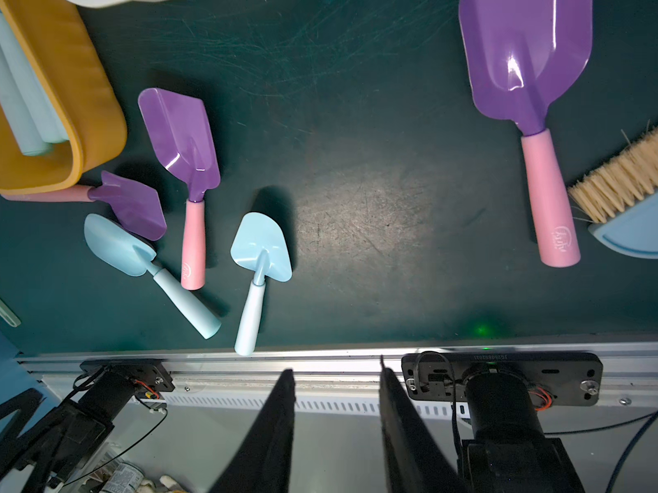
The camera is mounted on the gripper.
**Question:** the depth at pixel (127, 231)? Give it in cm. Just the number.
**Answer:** 33.2

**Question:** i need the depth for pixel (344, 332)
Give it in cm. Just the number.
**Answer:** 35.2

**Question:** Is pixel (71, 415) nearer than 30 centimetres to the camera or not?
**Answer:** no

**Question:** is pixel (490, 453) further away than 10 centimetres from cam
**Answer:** yes

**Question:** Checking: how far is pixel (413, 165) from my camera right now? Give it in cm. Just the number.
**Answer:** 23.4

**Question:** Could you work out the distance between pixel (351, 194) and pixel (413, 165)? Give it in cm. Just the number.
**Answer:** 5.9

